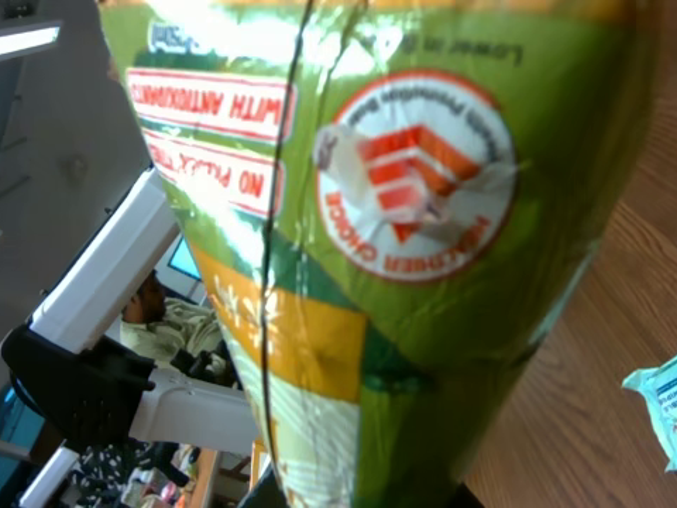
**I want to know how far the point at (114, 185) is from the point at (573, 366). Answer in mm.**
Looks like 3311 millimetres.

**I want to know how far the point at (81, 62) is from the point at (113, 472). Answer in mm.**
Looks like 2432 millimetres.

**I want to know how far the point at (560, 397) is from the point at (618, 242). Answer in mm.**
Looks like 181 millimetres.

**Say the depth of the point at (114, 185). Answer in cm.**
The camera is 319.6 centimetres from the point at (114, 185).

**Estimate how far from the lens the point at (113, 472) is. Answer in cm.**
205.5 centimetres or so.

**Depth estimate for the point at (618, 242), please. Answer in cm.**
48.4 centimetres, roughly.

